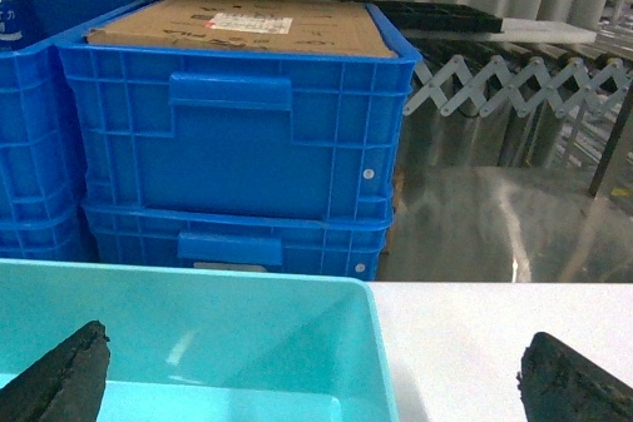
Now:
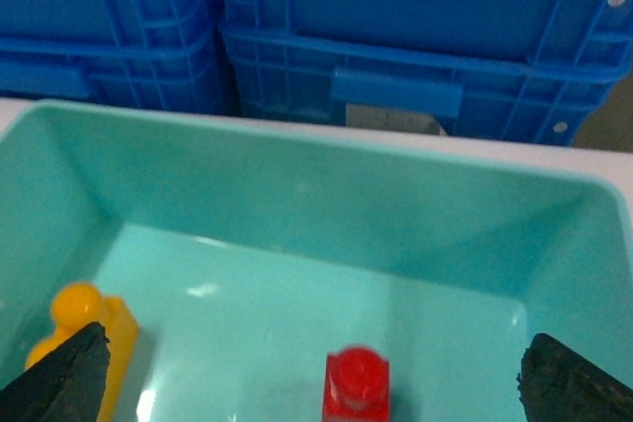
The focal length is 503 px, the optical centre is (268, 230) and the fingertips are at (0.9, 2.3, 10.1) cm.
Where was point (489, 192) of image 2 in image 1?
[284, 299]
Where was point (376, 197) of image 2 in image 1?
[205, 313]
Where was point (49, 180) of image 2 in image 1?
out of view
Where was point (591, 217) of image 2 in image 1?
[355, 309]
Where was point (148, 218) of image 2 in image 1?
[4, 363]
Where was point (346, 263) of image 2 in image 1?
[190, 382]
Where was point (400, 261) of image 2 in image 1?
[234, 372]
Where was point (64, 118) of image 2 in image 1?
out of view
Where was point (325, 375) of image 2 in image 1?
out of view
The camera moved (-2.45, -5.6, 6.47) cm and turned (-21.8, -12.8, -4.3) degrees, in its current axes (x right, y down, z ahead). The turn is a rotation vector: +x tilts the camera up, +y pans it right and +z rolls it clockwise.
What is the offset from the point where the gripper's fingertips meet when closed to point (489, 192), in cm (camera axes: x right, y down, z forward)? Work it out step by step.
Match in image 1: (284, 299)
Lens distortion: small
With the camera's turn undone = (284, 299) rotated by (21.8, 12.8, 4.3) degrees = (404, 109)
Shift in x = 404 - 489 = -85 px
Pixels from centre = 404 - 268 = 136 px
Depth = (focal length × move right - pixels from centre × move ahead) / shift = (503 × (-2.45) - 136 × 6.47) / (-85) = (-1232.35 - 879.92) / (-85) = -2112.27 / (-85) = 24.9 cm
Right of the camera = (x - centre x) × depth / focal length = (489 - 268) × 24.9 / 503 = 10.9 cm
Down from the camera = (y - centre y) × depth / focal length = (192 - 230) × 24.9 / 503 = -1.9 cm
Offset = (right, down, depth) - fingertips = (10.9, -1.9, 24.9) - (0.9, 2.3, 10.1) = (10.0, -4.2, 14.8) cm
Is that point where the fingertips would close? no
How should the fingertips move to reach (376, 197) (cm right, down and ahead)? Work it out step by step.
Match in image 1: (205, 313)
Lens distortion: small
With the camera's turn undone = (205, 313) rotated by (21.8, 12.8, 4.3) degrees = (320, 118)
Shift in y = 118 - 197 = -79 px
Pixels from centre = 118 - 230 = -112 px
Depth = (focal length × move down - pixels from centre × move ahead) / shift = (503 × (-5.6) - (-112) × 6.47) / (-79) = (-2816.8 - (-724.64)) / (-79) = -2092.16 / (-79) = 26.5 cm
Right of the camera = (x - centre x) × depth / focal length = (376 - 268) × 26.5 / 503 = 5.7 cm
Down from the camera = (y - centre y) × depth / focal length = (197 - 230) × 26.5 / 503 = -1.7 cm
Offset = (right, down, depth) - fingertips = (5.7, -1.7, 26.5) - (0.9, 2.3, 10.1) = (4.8, -4.0, 16.4) cm
Is that point where the fingertips would close? no
